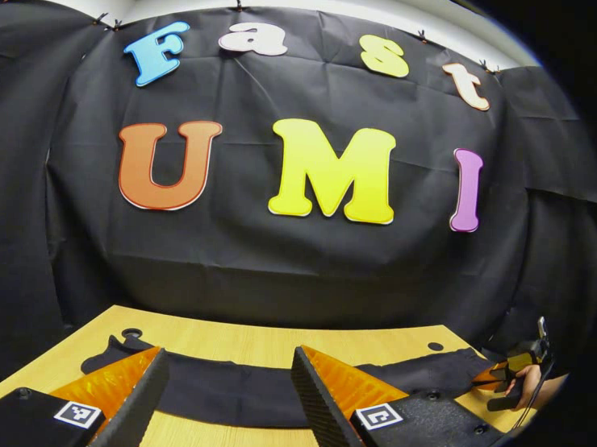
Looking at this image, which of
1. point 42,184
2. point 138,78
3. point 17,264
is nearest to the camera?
point 17,264

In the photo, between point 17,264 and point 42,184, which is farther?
point 42,184

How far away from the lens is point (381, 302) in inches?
29.00

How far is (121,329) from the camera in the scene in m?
0.51

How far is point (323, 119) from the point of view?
697 millimetres

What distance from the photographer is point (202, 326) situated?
629 millimetres

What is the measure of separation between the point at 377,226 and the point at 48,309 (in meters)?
1.14

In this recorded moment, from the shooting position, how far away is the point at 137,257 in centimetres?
66.3

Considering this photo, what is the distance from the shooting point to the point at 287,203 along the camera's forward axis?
27.25 inches

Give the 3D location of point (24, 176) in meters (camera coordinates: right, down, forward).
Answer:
(-0.854, -0.219, 0.466)

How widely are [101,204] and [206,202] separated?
14.32 inches

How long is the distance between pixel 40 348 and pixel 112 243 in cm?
57.0

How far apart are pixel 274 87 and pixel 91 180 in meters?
0.67

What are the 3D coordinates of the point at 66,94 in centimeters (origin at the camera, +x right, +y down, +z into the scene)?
(-80.8, -61.3, 56.0)

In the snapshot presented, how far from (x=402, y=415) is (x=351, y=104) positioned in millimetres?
813

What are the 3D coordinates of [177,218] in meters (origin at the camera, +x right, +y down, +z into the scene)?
(-0.340, -0.021, 0.672)

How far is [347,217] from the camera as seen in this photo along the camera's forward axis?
2.321ft

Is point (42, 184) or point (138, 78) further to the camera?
point (138, 78)

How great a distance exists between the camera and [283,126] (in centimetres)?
68.5

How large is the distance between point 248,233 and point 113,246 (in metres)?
0.45

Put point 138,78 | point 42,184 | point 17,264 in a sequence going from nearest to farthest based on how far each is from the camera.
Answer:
point 17,264
point 42,184
point 138,78

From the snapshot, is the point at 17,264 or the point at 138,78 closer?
the point at 17,264

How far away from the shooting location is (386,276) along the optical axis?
72.9 centimetres
